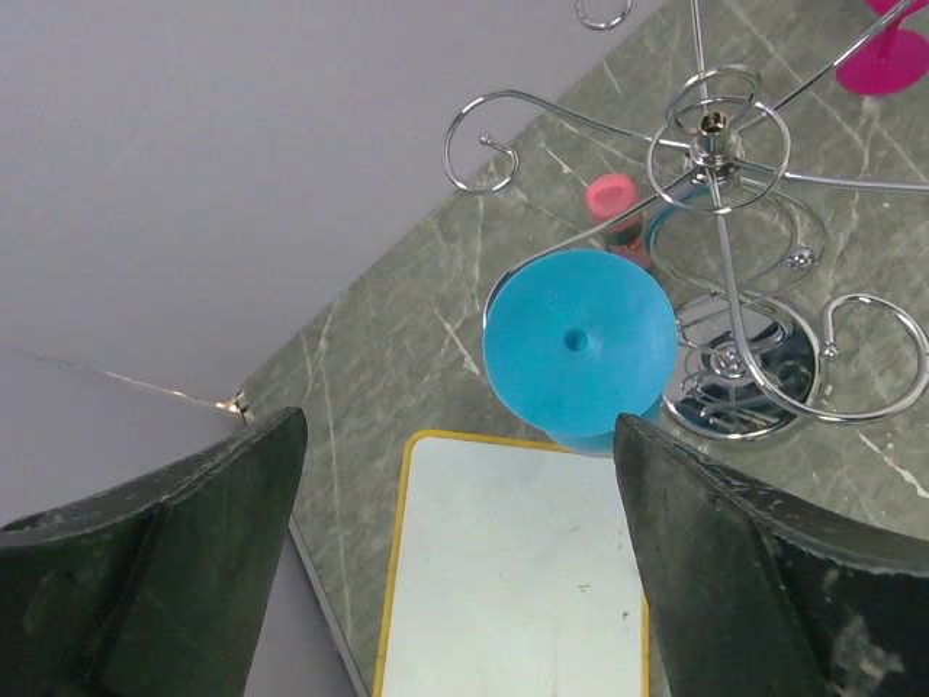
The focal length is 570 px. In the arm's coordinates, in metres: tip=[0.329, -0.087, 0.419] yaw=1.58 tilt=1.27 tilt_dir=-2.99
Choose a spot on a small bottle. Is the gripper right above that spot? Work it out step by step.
Small bottle: at (611, 195)
Spot straight below the gripper: (664, 529)
Offset right in the image ≈ 0.003 m
Offset up in the image ≈ 0.258 m
Image right, in the arm's axes = (cos(yaw), sin(yaw)) = (cos(1.58), sin(1.58)) = (-0.009, 1.000)
Image up, in the arm's axes = (-sin(yaw), cos(yaw)) = (-1.000, -0.009)
Move = offset right * image right + offset up * image up = 0.003 * (-0.009, 1.000) + 0.258 * (-1.000, -0.009) = (-0.258, 0.001) m
Target = tip + move = (0.329, -0.087) + (-0.258, 0.001) = (0.071, -0.086) m
Length of the move = sqrt((-0.258)^2 + 0.001^2) = 0.258 m
Lined up (within 0.02 m)? 0.258 >= 0.02, so no
